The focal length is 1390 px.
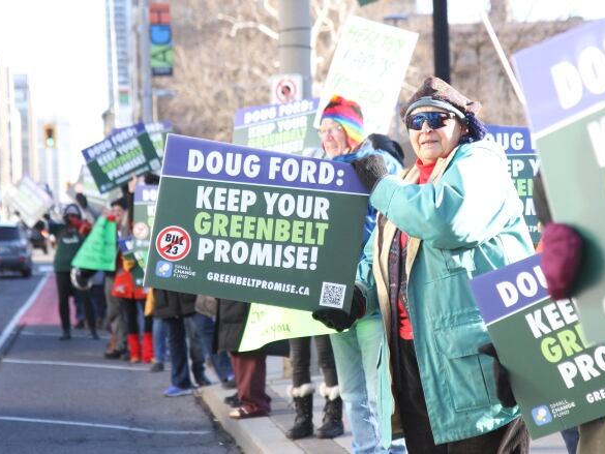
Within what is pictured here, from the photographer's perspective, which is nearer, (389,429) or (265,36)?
(389,429)

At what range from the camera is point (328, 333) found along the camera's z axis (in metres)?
7.48

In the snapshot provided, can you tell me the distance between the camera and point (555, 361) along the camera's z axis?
445 cm

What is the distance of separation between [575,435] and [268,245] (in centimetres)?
155

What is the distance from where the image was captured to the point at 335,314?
5.90m

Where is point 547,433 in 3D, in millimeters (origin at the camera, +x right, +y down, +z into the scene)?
(783, 661, 4437)

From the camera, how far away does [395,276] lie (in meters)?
5.11

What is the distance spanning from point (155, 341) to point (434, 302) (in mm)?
9331

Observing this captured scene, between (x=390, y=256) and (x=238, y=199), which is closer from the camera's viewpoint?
(x=390, y=256)

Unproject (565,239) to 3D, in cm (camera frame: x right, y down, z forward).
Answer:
(61, 3, 323)

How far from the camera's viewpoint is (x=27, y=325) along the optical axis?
21.3m

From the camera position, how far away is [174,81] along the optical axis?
5660 centimetres

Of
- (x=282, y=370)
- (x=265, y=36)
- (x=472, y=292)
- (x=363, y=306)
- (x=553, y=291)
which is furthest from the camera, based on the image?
(x=265, y=36)

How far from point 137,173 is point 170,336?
341 cm

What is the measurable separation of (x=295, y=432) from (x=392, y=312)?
352 centimetres

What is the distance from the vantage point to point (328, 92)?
30.4 feet

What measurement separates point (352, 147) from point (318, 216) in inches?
45.5

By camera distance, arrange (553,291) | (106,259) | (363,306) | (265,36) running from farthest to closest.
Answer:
(265,36) → (106,259) → (363,306) → (553,291)

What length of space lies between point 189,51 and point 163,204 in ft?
193

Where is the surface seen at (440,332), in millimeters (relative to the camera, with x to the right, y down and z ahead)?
(479, 367, 4840)

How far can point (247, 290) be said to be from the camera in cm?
604

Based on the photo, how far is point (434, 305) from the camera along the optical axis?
4872 mm

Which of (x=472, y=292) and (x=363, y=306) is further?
(x=363, y=306)
